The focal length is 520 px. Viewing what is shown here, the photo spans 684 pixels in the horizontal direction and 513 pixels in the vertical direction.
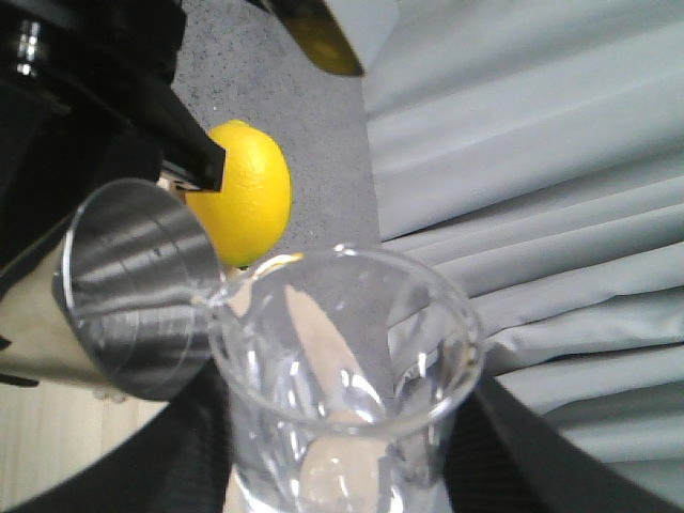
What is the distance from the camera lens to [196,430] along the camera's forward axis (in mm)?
81

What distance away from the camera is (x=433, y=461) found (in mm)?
99

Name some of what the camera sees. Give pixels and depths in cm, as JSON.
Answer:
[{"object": "jigger", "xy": [134, 289], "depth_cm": 12.6}]

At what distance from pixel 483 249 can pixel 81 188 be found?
551mm

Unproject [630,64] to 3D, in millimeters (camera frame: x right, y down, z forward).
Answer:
(354, -225, 658)

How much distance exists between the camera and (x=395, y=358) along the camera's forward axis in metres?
0.126

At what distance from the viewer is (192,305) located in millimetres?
130

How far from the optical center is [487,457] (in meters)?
0.084

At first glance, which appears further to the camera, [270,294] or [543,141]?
[543,141]

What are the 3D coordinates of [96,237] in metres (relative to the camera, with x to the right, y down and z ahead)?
(-0.055, -0.002, 0.117)

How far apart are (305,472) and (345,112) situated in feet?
2.103

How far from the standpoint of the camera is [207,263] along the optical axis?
13.4 cm

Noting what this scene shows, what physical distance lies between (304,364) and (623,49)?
0.717 meters

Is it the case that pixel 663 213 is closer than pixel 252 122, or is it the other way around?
pixel 252 122

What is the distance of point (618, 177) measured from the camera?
2.045 ft

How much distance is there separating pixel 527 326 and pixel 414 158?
0.278 metres

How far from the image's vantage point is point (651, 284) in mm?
536

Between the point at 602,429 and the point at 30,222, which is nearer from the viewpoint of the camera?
the point at 30,222
